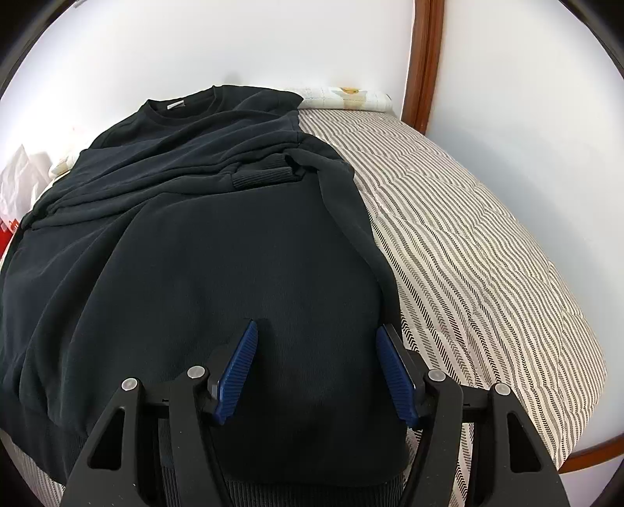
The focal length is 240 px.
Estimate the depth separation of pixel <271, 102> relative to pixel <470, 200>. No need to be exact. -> about 10cm
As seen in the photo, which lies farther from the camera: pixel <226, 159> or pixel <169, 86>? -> pixel <169, 86>
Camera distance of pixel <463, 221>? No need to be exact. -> about 19cm
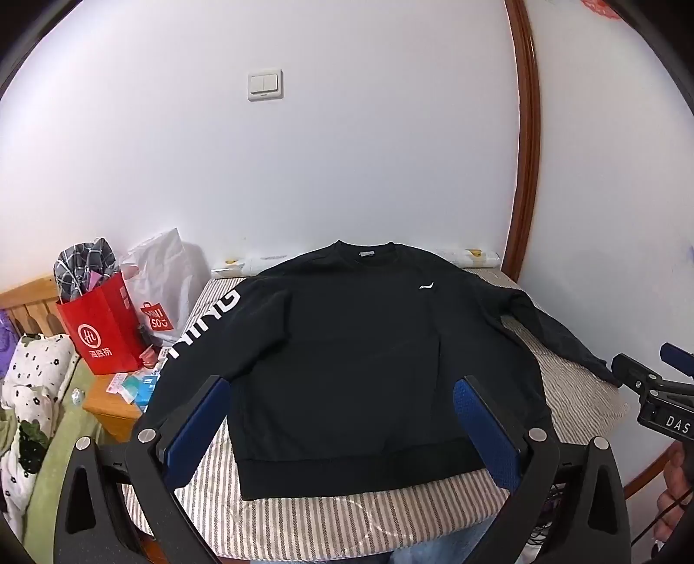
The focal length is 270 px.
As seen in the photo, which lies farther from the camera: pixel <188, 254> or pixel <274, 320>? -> pixel <188, 254>
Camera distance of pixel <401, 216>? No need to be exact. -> about 67cm
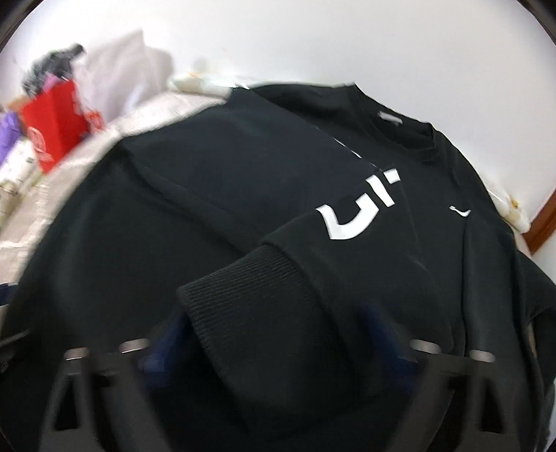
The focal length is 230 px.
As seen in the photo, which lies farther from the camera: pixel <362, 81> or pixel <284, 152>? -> pixel <362, 81>
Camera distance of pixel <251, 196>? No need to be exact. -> about 16cm
